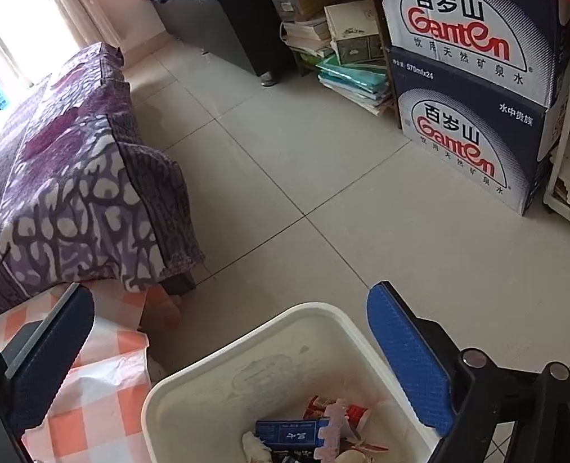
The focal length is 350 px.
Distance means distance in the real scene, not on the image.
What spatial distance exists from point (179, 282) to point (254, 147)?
17.94 inches

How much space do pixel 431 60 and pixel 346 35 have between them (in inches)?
9.25

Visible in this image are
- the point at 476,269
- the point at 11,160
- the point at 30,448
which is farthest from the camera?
the point at 11,160

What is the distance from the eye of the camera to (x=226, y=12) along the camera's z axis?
2.880ft

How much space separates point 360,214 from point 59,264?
1.865 feet

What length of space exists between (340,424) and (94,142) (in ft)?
1.898

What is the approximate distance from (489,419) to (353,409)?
0.432 m

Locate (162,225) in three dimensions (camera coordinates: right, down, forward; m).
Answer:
(-0.193, -0.008, 0.524)

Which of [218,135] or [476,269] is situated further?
[218,135]

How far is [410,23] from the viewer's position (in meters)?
0.523

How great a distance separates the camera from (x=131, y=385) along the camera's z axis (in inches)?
12.51

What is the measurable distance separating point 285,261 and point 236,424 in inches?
13.50

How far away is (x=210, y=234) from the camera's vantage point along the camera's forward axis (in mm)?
796

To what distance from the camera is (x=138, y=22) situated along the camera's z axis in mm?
1876

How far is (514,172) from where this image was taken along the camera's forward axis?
1.698ft

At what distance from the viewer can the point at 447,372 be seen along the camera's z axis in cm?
7.2

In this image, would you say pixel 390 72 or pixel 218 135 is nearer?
pixel 390 72

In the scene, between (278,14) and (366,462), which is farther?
(278,14)

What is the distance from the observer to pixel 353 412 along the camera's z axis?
1.398 ft

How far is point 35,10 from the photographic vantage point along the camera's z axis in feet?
5.000

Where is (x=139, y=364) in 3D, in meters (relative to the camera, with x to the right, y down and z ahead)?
(-0.155, 0.152, 0.342)

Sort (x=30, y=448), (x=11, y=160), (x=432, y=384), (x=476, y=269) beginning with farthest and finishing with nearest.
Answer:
(x=11, y=160)
(x=476, y=269)
(x=30, y=448)
(x=432, y=384)

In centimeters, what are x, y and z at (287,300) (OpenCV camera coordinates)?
(0.6, 12.7, 63.3)
